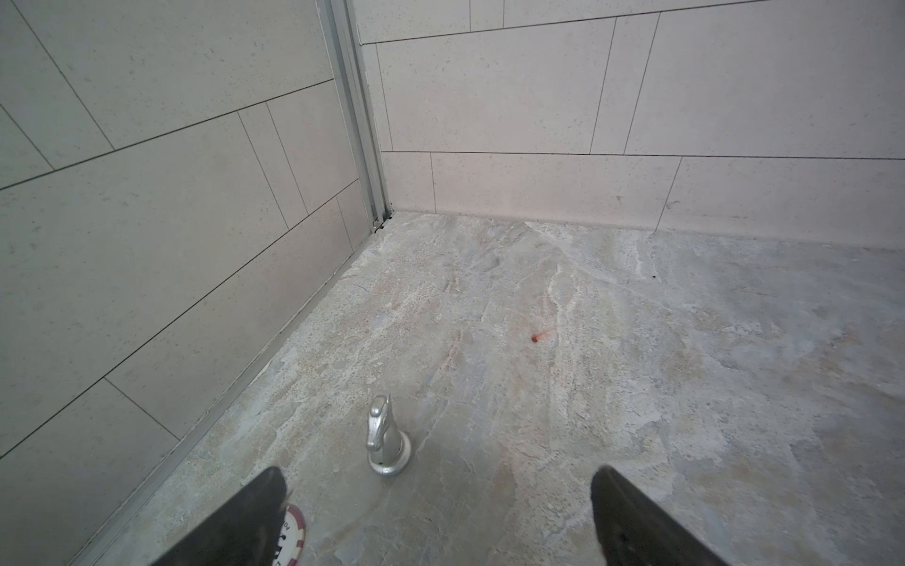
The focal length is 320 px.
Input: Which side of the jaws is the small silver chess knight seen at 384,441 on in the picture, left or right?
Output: Left.
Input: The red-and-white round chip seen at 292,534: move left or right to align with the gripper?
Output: Right.
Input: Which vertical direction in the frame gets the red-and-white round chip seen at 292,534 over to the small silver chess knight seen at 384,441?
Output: Up.
